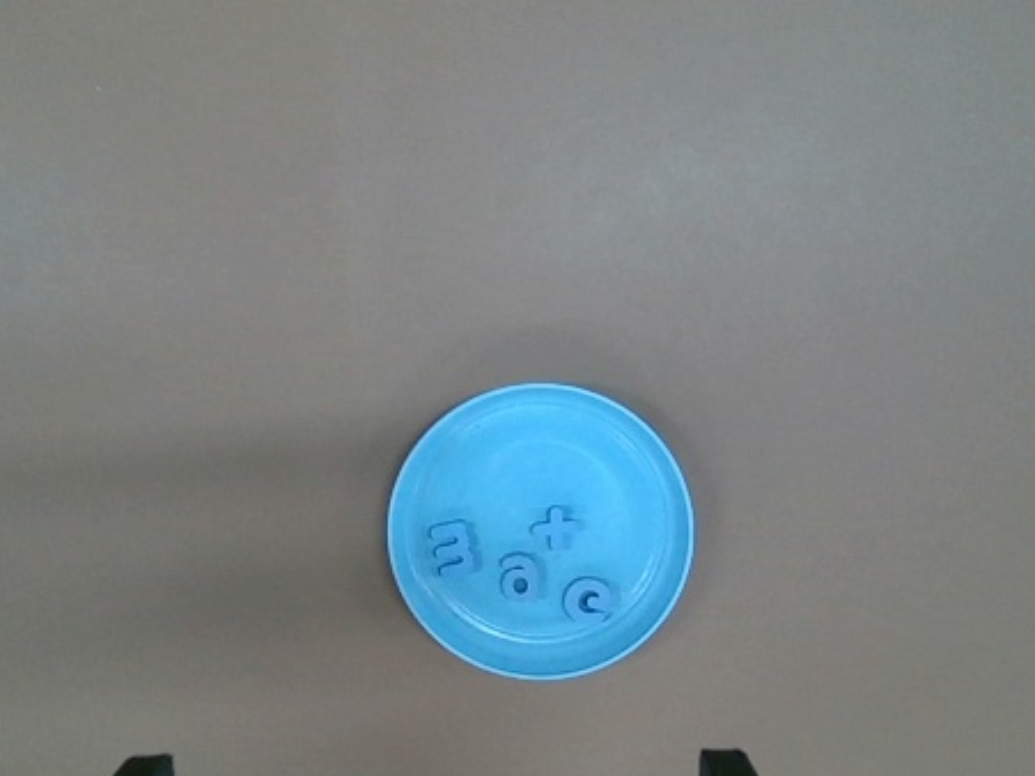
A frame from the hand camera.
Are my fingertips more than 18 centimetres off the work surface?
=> yes
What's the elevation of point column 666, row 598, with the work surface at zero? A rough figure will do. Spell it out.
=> two centimetres
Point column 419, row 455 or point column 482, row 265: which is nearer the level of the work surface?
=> point column 482, row 265
